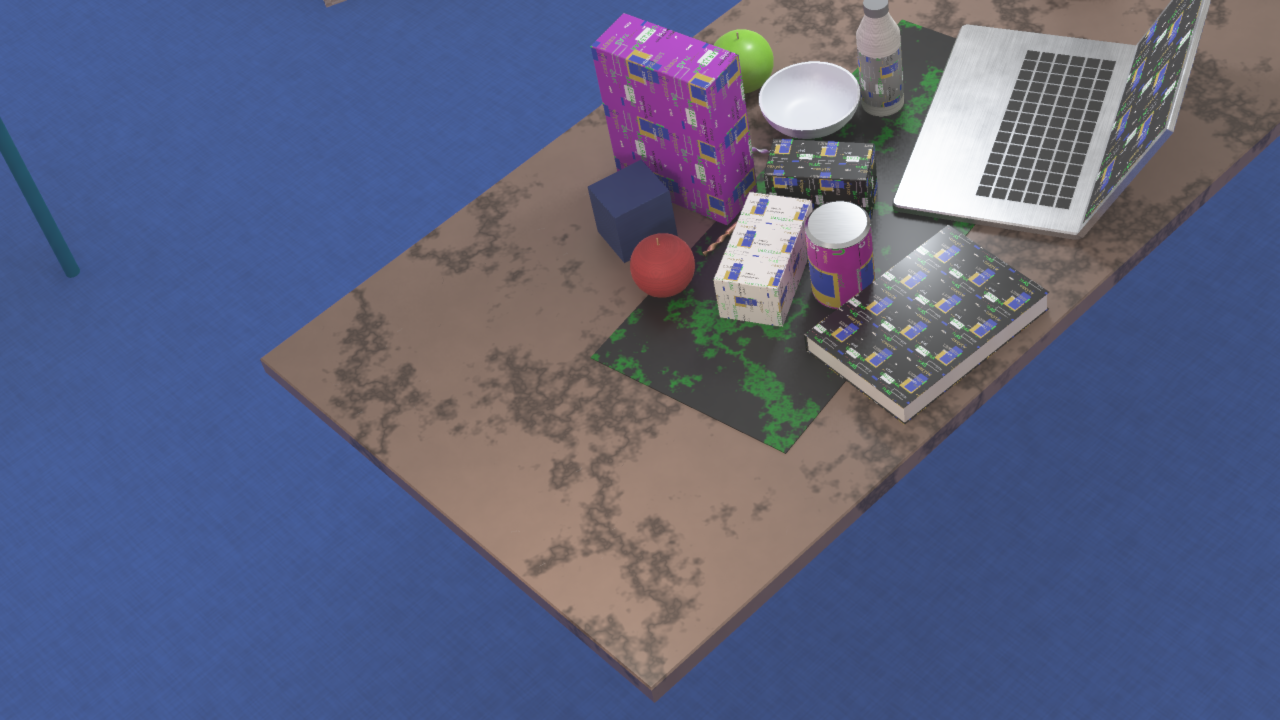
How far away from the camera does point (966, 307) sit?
223.9 centimetres

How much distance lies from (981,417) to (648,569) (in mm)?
1265

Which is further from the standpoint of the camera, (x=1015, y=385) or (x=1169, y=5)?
(x=1015, y=385)

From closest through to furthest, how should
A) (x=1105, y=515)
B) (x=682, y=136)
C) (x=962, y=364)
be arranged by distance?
(x=962, y=364), (x=682, y=136), (x=1105, y=515)

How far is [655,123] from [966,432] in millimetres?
1081

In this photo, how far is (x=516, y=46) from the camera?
158.33 inches

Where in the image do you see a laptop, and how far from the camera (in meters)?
(1047, 124), 2.433 meters

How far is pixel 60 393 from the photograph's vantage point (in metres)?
3.577

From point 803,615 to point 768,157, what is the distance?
925 mm

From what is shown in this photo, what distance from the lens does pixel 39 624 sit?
3246mm

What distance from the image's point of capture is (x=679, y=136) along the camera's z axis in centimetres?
234.7

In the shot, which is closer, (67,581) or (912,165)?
(912,165)

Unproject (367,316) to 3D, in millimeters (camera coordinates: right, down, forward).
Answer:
(-329, -52, 2409)

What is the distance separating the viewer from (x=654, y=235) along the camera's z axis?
2333 mm

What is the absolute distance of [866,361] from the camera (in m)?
2.209

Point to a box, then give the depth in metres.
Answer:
(631, 208), 2.351 metres

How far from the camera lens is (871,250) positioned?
7.411 feet

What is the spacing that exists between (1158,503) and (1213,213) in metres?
0.634

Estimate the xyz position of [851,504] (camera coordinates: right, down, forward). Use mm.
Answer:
(225, 154, 2124)
